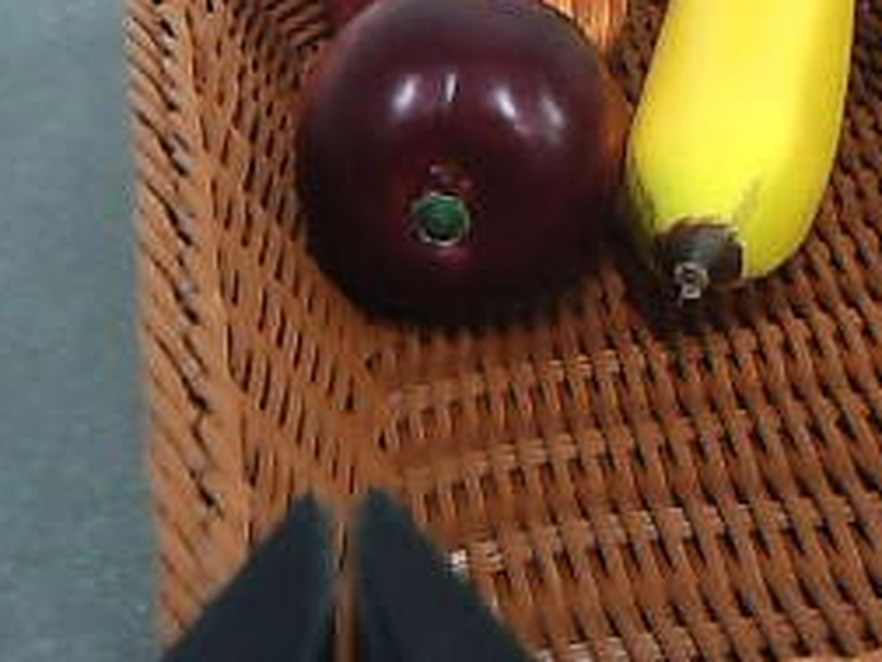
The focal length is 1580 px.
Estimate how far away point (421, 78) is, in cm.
28.9
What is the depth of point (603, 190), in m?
0.29
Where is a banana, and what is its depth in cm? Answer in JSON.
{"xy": [733, 131], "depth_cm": 29.1}
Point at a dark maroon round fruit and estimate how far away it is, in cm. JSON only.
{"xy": [463, 131], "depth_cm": 28.6}
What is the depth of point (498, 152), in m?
0.29
